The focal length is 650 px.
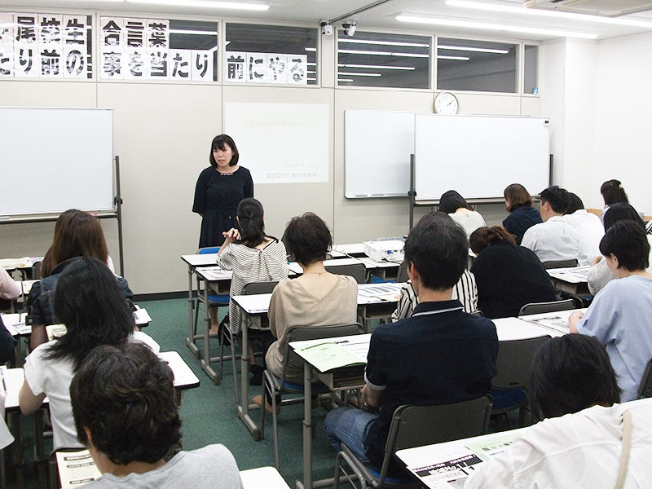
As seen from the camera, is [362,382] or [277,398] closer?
[362,382]

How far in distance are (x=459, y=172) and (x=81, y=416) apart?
7.04 m

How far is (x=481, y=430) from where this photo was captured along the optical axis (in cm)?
228

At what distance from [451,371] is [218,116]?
535cm

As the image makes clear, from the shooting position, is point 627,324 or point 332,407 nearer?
point 627,324

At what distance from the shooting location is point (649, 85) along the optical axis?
797 centimetres

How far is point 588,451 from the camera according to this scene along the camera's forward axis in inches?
48.1

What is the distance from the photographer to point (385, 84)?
7704 millimetres

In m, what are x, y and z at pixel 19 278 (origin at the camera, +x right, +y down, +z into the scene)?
(-2.92, 0.32, 6.14)

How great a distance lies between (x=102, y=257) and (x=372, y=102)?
509 cm

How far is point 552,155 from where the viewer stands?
28.0 ft

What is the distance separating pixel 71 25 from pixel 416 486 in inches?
227

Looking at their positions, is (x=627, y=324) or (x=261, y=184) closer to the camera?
(x=627, y=324)

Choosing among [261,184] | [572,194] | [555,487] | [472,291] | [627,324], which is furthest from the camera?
[261,184]

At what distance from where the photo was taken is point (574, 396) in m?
1.47

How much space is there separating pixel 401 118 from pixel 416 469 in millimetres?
6324

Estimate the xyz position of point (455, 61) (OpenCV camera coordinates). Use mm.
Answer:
(1603, -2272, 8073)

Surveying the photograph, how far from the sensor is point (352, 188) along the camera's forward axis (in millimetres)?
7582

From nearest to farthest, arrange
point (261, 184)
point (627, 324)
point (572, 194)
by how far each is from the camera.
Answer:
point (627, 324) → point (572, 194) → point (261, 184)

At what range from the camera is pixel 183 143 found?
685 cm

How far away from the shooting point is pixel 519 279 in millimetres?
3610

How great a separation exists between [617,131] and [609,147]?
0.23 metres

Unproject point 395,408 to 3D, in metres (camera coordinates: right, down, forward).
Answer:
(0.23, 0.54, 2.15)
